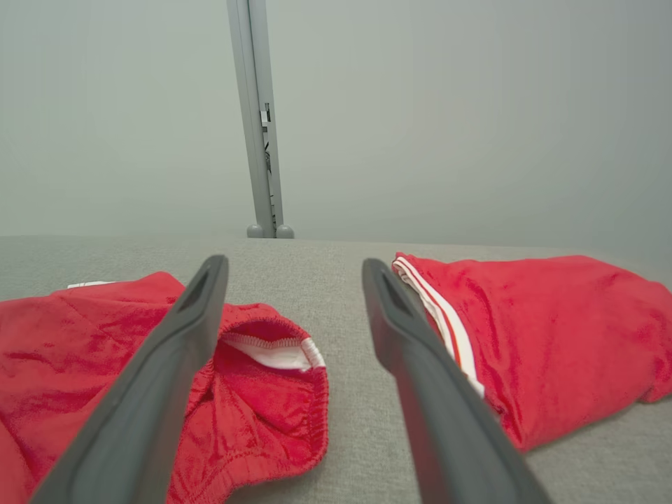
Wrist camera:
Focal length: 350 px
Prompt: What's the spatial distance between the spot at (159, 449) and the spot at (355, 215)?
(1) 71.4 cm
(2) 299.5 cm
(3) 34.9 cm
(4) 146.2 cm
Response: (1)

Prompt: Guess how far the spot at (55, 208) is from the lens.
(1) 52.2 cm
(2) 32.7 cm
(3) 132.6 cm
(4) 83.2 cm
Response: (4)

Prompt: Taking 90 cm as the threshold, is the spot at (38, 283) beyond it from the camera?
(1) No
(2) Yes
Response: (1)

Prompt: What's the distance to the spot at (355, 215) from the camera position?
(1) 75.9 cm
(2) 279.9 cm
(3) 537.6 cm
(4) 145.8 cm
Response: (1)

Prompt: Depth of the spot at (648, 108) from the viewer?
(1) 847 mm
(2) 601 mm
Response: (2)

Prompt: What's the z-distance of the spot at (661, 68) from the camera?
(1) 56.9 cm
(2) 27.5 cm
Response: (1)

